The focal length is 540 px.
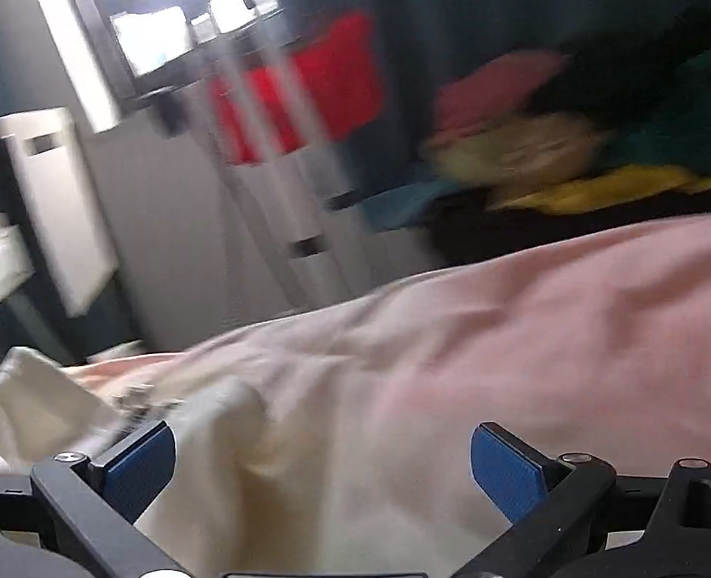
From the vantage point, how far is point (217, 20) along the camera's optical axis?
785mm

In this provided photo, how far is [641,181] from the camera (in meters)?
0.707

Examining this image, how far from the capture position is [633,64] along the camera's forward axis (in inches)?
32.30

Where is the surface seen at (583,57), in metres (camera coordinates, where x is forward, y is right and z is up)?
(0.886, 0.437, 0.438)

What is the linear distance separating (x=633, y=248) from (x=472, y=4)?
114.2 centimetres

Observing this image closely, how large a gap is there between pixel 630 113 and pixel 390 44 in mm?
644

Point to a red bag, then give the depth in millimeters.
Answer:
(346, 78), 940 millimeters

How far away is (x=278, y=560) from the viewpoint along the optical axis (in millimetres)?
169

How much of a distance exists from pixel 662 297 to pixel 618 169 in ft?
2.112

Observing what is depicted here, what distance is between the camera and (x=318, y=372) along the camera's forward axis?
24.4 cm

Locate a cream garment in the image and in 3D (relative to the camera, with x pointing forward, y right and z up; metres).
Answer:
(248, 483), at (0.195, -0.041, -0.075)

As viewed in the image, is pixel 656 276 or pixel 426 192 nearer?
pixel 656 276

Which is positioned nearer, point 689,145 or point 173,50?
point 689,145

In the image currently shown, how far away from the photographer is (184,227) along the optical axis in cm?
160.4

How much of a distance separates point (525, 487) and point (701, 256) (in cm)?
16.8

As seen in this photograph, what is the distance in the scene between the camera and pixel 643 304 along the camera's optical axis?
201mm

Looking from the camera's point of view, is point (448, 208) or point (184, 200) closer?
point (448, 208)

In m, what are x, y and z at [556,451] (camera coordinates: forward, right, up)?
(0.162, 0.066, -0.053)

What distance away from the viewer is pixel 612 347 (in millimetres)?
189
